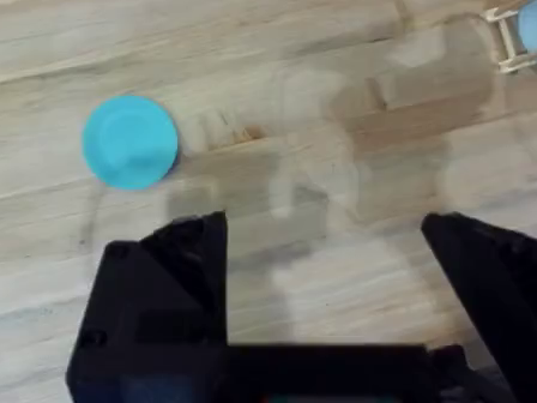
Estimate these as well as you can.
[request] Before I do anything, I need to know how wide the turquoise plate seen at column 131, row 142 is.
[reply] Roughly 11.9 cm.
